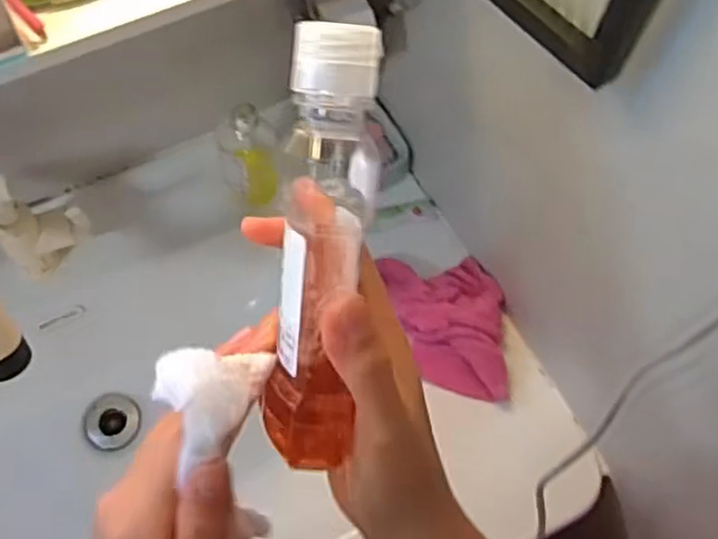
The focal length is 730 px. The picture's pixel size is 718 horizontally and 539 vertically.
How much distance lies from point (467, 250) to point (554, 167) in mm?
203

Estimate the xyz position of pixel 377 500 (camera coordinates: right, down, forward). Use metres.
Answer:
(0.005, 0.089, 0.300)

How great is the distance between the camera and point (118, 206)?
73.3 centimetres

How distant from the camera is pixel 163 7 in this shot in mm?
465

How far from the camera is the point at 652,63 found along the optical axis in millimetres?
423

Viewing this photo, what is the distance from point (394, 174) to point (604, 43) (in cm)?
41.5

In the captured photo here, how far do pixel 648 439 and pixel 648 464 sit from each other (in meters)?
0.029

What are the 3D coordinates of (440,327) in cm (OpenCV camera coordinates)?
(7.0, 4.9, 69.9)

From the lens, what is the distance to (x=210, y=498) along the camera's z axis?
28.1 centimetres

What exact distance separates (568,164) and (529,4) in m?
0.151

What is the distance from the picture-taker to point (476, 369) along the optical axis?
706 millimetres

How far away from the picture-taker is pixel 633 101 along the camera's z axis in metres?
0.456

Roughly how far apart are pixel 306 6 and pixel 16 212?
1.105ft

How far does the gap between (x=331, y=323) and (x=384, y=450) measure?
0.056 meters

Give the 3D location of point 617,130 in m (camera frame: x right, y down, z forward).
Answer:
(0.162, -0.092, 0.484)

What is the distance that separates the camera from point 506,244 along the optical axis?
2.343ft

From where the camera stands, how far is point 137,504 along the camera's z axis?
28.4 cm

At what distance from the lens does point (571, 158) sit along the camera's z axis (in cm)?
56.0
